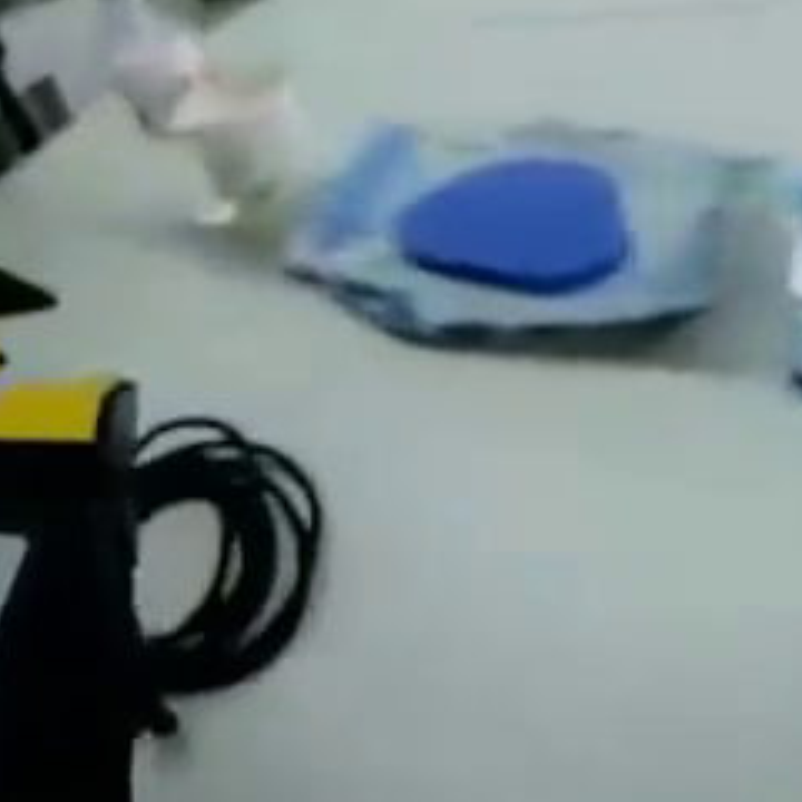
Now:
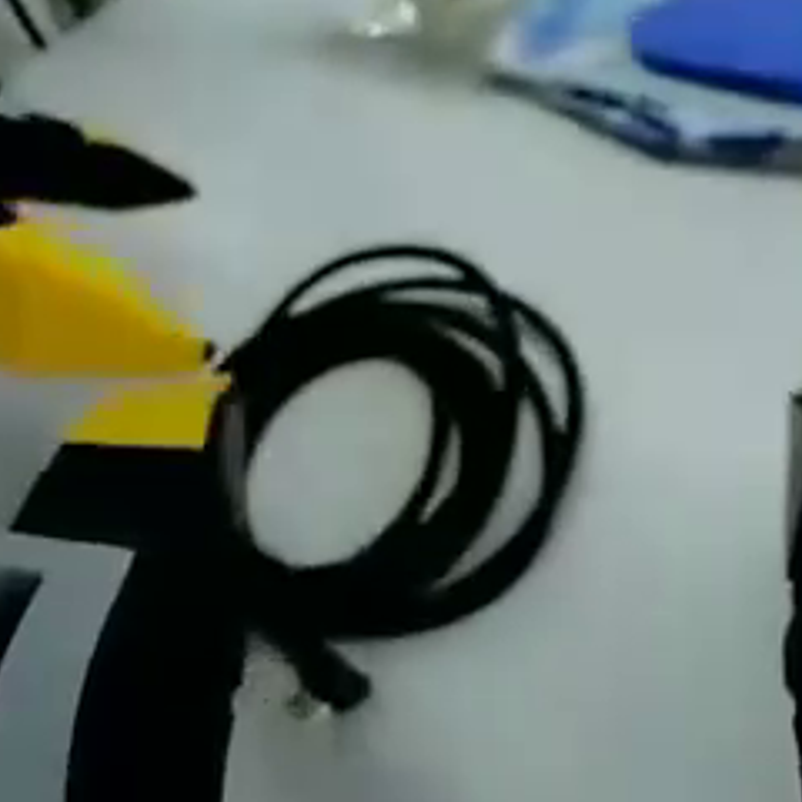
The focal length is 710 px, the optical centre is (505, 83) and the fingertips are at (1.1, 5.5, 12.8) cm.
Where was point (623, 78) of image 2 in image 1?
[386, 272]
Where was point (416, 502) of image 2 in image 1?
[215, 588]
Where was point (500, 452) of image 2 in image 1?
[268, 554]
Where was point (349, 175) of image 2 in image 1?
[178, 355]
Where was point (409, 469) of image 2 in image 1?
[208, 567]
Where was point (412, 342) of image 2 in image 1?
[211, 485]
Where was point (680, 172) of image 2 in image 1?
[422, 353]
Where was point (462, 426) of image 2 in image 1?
[242, 535]
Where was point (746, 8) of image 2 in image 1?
[489, 204]
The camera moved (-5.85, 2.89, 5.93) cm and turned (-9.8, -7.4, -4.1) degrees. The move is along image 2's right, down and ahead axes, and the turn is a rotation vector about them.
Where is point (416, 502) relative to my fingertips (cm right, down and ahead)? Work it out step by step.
Match in image 1: (215, 588)
Lens distortion: too large to triangulate
Depth by eye ≈ 13.7 cm
Right of the camera ≈ -2.0 cm
Down from the camera ≈ 9.3 cm
Offset = (right, down, depth) - fingertips = (-2.0, 9.3, 13.7) - (1.1, 5.5, 12.8) = (-3.1, 3.8, 0.9) cm
Is that point where the fingertips would close? no
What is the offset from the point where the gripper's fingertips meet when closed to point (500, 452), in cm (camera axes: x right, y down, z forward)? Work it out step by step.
Match in image 1: (268, 554)
Lens distortion: too large to triangulate
Depth by eye ≈ 14.3 cm
Right of the camera ≈ -0.1 cm
Down from the camera ≈ 8.3 cm
Offset = (right, down, depth) - fingertips = (-0.1, 8.3, 14.3) - (1.1, 5.5, 12.8) = (-1.2, 2.8, 1.5) cm
Is that point where the fingertips would close? no
